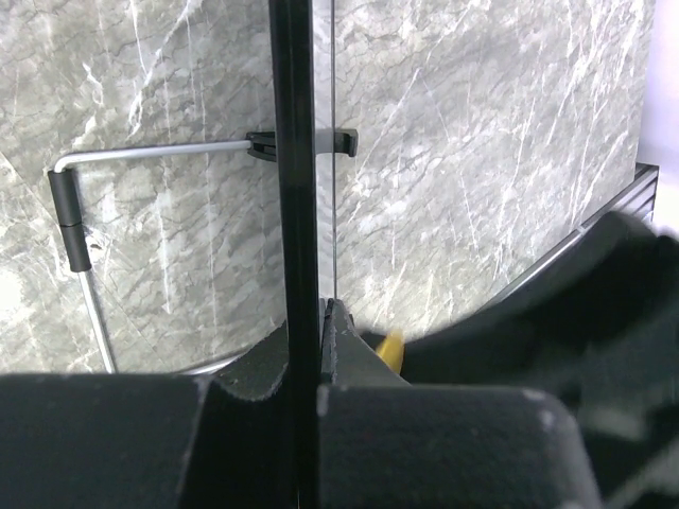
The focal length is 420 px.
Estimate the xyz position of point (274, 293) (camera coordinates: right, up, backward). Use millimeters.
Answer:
(-46, -26, -299)

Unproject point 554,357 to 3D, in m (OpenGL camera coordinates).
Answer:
(0.066, -0.031, -0.125)

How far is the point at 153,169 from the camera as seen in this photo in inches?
8.94

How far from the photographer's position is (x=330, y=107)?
272mm

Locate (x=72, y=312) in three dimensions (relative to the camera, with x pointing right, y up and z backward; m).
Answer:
(-0.148, -0.031, -0.230)

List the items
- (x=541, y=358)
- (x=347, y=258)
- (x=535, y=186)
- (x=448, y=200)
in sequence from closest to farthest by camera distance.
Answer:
(x=541, y=358) < (x=347, y=258) < (x=448, y=200) < (x=535, y=186)

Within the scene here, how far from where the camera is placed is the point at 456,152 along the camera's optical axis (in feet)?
1.150

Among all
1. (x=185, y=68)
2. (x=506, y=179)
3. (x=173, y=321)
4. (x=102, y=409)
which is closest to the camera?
(x=102, y=409)

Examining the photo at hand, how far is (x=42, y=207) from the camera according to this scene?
205mm

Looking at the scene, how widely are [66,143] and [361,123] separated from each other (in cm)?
17.8

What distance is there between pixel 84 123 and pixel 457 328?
0.199 metres

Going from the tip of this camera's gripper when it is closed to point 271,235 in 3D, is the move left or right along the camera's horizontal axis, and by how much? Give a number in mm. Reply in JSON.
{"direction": "left", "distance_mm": 39}

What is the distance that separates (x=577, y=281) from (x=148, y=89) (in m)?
0.215

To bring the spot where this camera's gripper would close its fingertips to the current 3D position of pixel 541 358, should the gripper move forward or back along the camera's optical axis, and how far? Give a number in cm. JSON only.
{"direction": "back", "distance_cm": 2.0}

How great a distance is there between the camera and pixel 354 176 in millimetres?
302

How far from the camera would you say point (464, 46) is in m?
0.315

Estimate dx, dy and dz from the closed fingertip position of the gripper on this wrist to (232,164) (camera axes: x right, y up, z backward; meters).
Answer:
(-0.057, 0.073, -0.101)

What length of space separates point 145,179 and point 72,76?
0.188 ft

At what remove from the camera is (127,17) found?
0.647 feet

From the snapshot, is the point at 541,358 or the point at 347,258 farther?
the point at 347,258

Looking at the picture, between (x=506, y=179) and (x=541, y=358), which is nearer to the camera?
(x=541, y=358)

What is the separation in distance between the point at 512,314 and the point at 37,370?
0.249m

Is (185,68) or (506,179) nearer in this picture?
(185,68)

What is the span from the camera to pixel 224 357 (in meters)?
0.295

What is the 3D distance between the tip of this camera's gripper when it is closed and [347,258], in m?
0.177

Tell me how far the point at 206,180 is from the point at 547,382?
20.4cm

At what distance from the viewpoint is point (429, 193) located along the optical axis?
0.350 meters
